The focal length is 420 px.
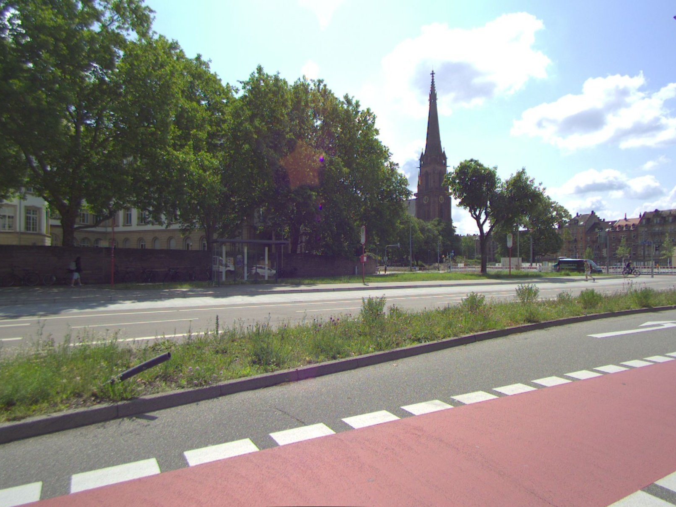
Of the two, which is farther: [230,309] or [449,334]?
[230,309]

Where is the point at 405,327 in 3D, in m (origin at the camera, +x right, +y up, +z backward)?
(1.20, -1.27, -7.52)

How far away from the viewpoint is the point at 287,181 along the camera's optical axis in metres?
32.8

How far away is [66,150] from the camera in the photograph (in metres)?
21.1

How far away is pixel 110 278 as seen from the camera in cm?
2136

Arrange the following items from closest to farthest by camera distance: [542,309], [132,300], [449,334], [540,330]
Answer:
[449,334] < [540,330] < [542,309] < [132,300]

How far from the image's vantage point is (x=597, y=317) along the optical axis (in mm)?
10779

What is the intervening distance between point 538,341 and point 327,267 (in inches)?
1593

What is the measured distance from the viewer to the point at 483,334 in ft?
25.9

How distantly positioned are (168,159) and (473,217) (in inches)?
1116

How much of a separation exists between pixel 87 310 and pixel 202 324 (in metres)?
6.17

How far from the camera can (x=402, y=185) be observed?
52.8 m

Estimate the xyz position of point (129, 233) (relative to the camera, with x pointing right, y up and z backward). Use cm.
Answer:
(-3155, 296, -6148)

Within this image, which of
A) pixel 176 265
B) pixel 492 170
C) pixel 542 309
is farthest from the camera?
pixel 492 170

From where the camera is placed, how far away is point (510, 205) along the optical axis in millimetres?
39469

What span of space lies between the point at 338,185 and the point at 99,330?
31.4 meters

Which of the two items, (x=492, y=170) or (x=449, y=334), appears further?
(x=492, y=170)

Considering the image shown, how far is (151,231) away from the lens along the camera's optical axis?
60047 mm

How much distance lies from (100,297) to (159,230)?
4588 centimetres

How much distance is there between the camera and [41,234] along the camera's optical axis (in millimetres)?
47014

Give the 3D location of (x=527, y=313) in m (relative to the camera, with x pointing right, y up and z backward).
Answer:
(4.28, -1.32, -9.65)

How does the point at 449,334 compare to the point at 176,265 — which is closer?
the point at 449,334

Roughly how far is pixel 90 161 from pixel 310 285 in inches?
514
